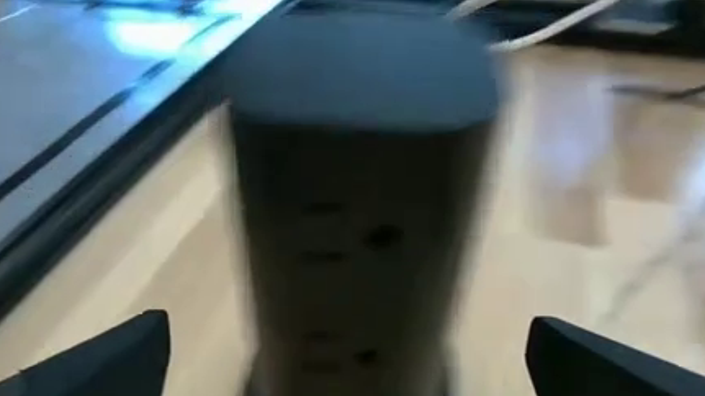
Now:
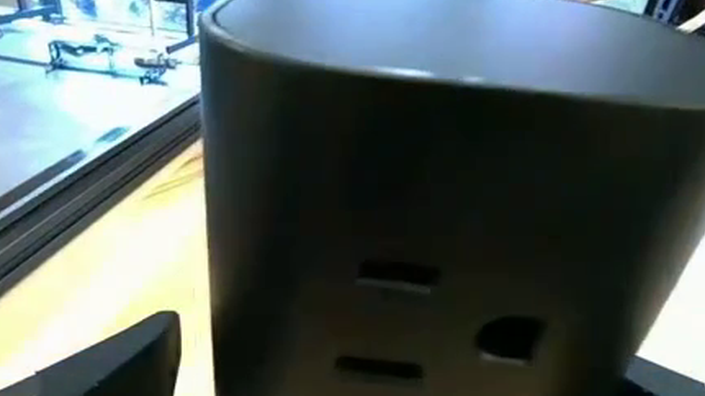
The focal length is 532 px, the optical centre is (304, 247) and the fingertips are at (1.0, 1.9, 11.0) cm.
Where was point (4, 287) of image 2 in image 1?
[94, 225]
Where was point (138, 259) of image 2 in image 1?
[197, 195]
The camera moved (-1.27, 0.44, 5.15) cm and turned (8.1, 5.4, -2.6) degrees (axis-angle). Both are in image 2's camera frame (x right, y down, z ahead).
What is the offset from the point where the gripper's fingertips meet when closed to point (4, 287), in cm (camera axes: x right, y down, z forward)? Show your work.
Match in image 1: (94, 225)
Lens distortion: small, but there's too little parallax to triangulate reliably
Depth by eye ≈ 25.4 cm
Right of the camera ≈ -14.5 cm
Down from the camera ≈ 1.9 cm
From the fingertips = (right, down, depth) - fingertips = (-14.5, 1.9, 25.4) - (1.0, 1.9, 11.0) = (-15.5, 0.0, 14.4) cm
Between the fingers? no
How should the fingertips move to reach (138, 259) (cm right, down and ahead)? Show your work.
Match in image 1: (197, 195)
Lens distortion: small
With the camera's turn undone = (197, 195) rotated by (-8.1, -5.4, 2.6) degrees = (145, 264)
Disparity in x = 145 - 138 = 7 px, too small to triangulate
Depth by eye ≈ 28.0 cm
Right of the camera = (x - centre x) * depth / focal length = (138 - 304) * 28.0 / 532 = -8.7 cm
Down from the camera = (y - centre y) * depth / focal length = (259 - 247) * 28.0 / 532 = 0.6 cm
From the fingertips = (right, down, depth) - fingertips = (-8.7, 0.6, 28.0) - (1.0, 1.9, 11.0) = (-9.7, -1.3, 17.0) cm
Between the fingers? no
